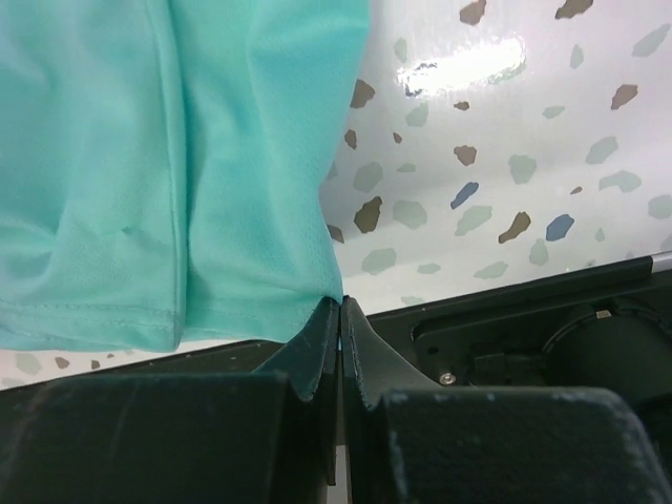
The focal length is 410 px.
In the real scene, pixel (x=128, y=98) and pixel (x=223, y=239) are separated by 6 cm, point to point.
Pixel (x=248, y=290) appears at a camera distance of 16 cm.
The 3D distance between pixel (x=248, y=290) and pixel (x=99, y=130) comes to 8 cm.
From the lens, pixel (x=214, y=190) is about 16 cm away.
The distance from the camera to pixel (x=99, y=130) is 15 cm.
